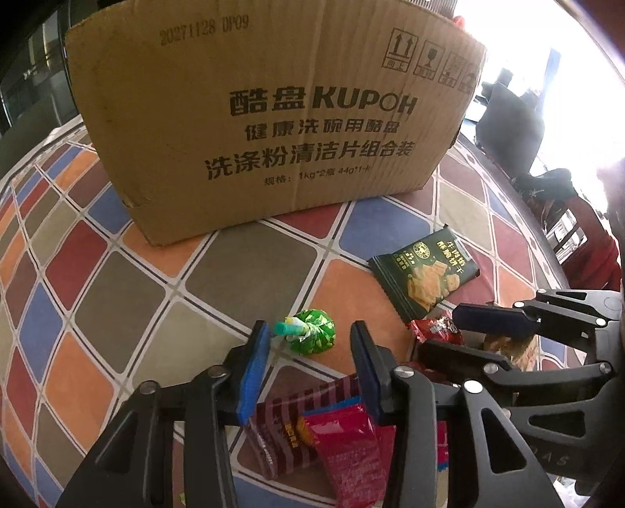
line length the green lollipop at column 313, row 337 to the point at column 140, row 188: 4.5 inches
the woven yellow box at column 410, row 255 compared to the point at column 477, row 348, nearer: not in the image
pixel of the box: column 274, row 117
